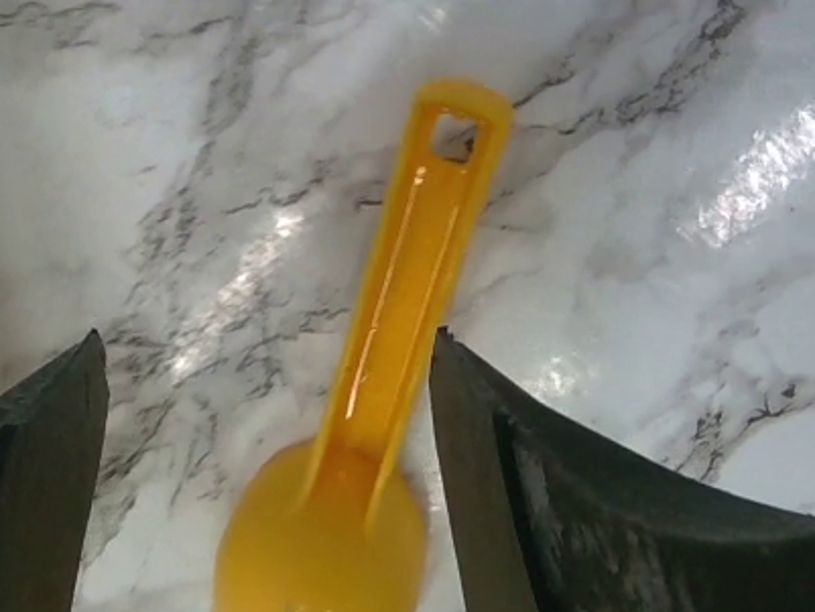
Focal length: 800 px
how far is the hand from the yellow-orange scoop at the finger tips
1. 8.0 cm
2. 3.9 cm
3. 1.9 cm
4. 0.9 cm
1
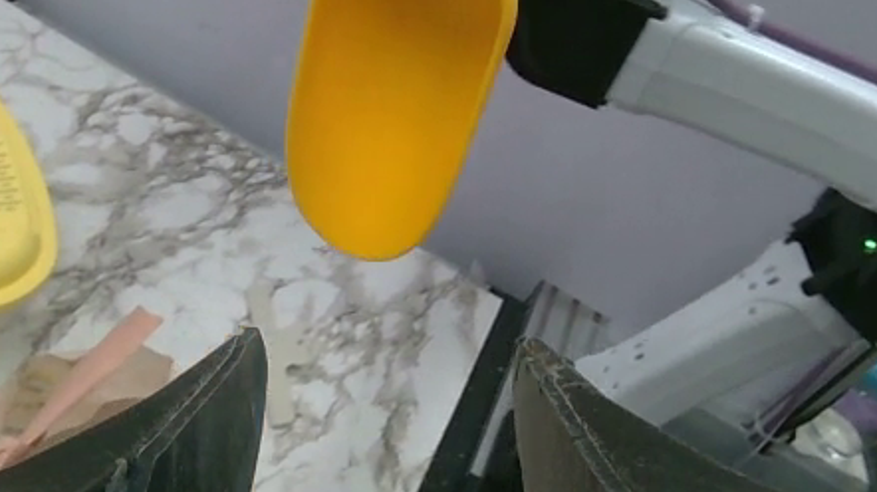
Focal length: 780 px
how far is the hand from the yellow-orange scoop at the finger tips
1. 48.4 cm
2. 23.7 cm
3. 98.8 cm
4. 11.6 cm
4
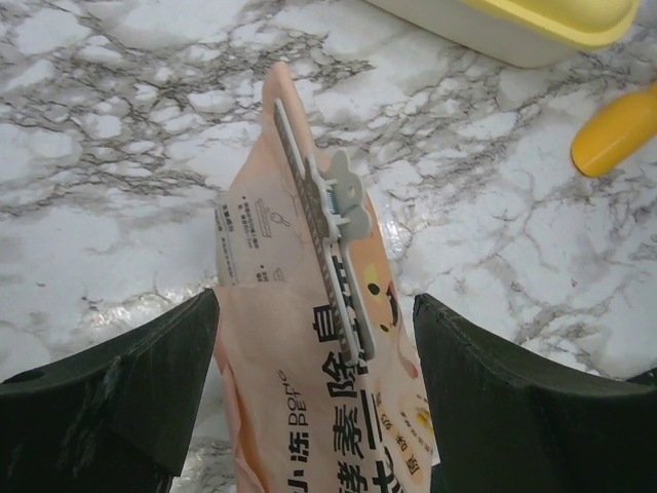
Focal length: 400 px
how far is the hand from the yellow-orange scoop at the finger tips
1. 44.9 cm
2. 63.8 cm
1
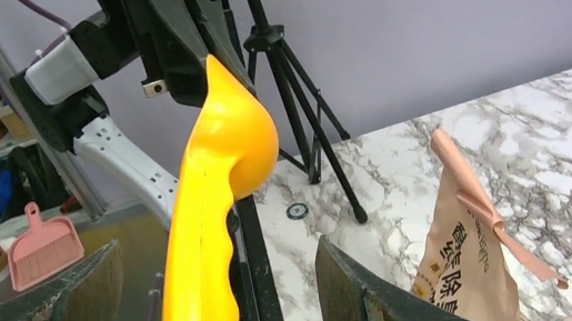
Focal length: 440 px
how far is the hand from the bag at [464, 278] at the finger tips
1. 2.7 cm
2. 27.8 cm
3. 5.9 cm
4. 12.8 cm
2
